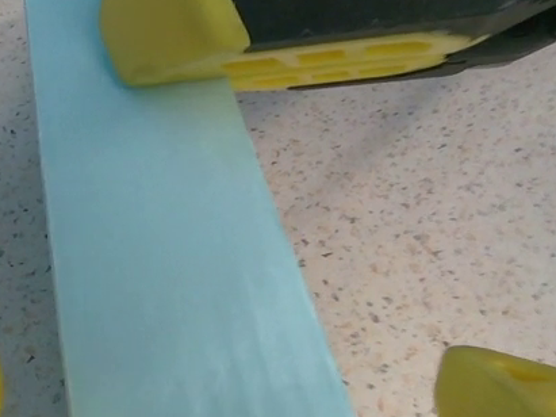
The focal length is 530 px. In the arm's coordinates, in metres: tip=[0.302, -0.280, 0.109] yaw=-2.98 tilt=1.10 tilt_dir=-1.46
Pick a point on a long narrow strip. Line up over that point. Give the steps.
Long narrow strip: at (169, 261)
Going straight down, the gripper lands at: (216, 373)
Error right in the picture ≈ -0.009 m
Error up in the picture ≈ 0.012 m
Picture right, in the arm's axes = (cos(yaw), sin(yaw)) = (cos(-2.98), sin(-2.98)) = (-0.987, -0.161)
Picture up, in the arm's axes = (-sin(yaw), cos(yaw)) = (0.161, -0.987)
Move = error right × picture right + error up × picture up = -0.009 × (-0.987, -0.161) + 0.012 × (0.161, -0.987) = (0.011, -0.010) m
New position = tip + move = (0.302, -0.280) + (0.011, -0.010) = (0.313, -0.290) m
Distance to move = √(0.011² + (-0.010)²) = 0.015 m
Lined up to begin with (within 0.02 m)? 0.015 < 0.02, so yes
